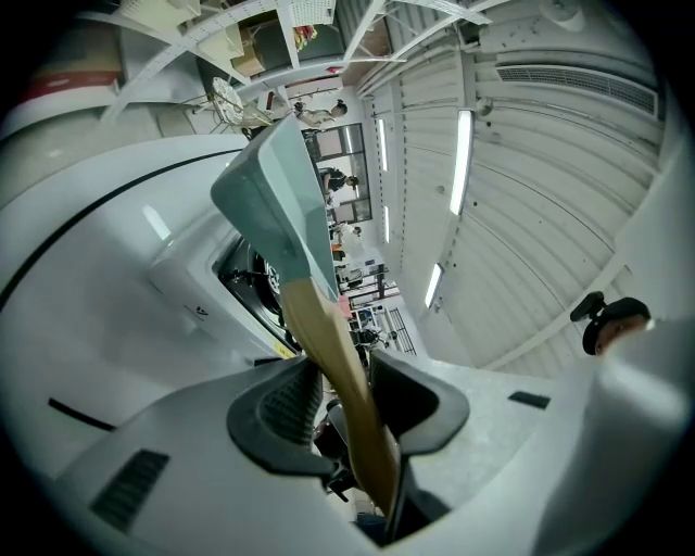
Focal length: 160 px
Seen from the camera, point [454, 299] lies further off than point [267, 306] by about 2.67 m.
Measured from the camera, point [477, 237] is 1.98 m away.
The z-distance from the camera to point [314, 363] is 0.09 m.
